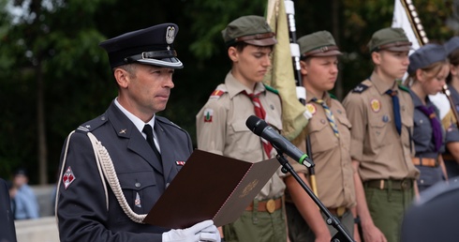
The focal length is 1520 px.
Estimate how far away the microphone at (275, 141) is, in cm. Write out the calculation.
Opposite edges: (247, 119), (313, 164)
Actual size across the view ≈ 36.4 cm
Size in the image = √((313 - 247)² + (164 - 119)²) = 80 px
Distance = focal length × actual size / size in the image = 1520 × 36.4 / 80 = 691.6 cm
